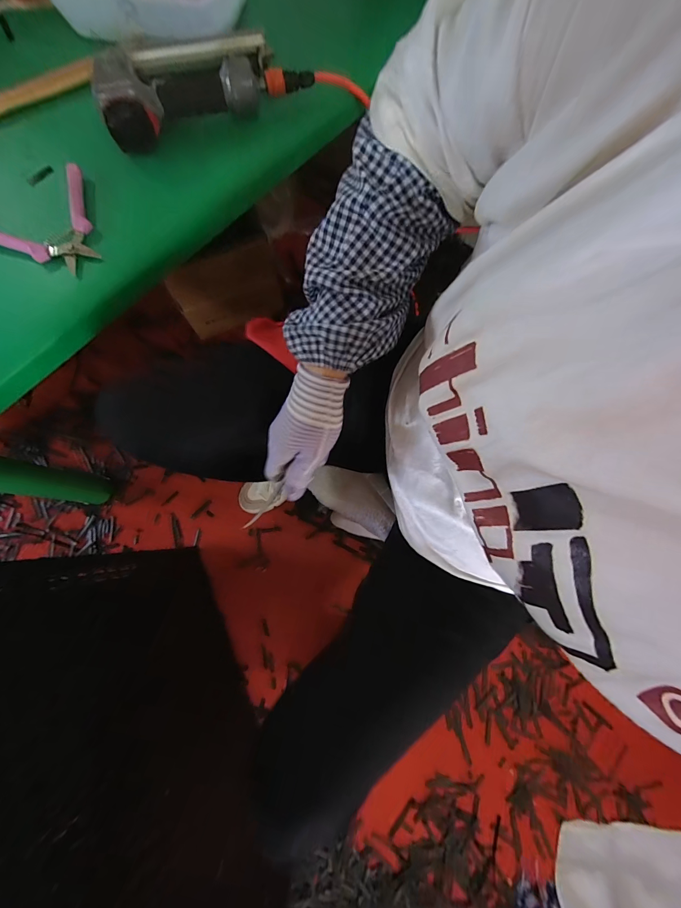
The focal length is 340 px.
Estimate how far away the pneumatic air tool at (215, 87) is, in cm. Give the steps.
Edge pixels: (117, 146), (311, 72)
Actual span across the view ≈ 27.0 cm
Span in pixels = √((311 - 117)² + (146 - 72)²) = 208 px
Distance = focal length · actual span / span in pixels = 340 · 27.0 / 208 = 44.1 cm
